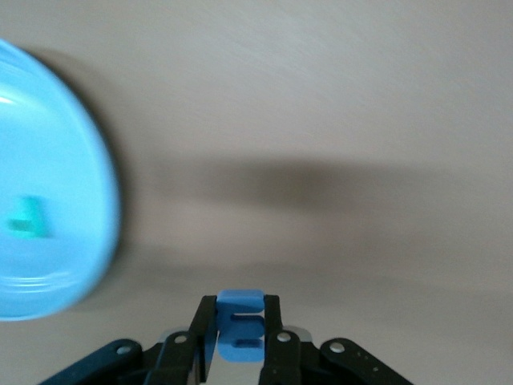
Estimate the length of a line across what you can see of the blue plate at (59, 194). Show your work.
Actual size ≈ 15.6 cm
Edges: (60, 80), (60, 310)
Size in the image = 310 - 80 = 230 px
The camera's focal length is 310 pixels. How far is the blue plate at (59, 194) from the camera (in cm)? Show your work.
Depth = focal length * actual size / size in the image = 310 * 15.6 / 230 = 21.0 cm
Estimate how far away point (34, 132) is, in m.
0.211
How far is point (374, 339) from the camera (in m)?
0.230
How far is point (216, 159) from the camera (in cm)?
20.7
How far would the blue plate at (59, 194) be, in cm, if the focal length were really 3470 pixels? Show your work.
Depth = focal length * actual size / size in the image = 3470 * 15.6 / 230 = 235.4 cm
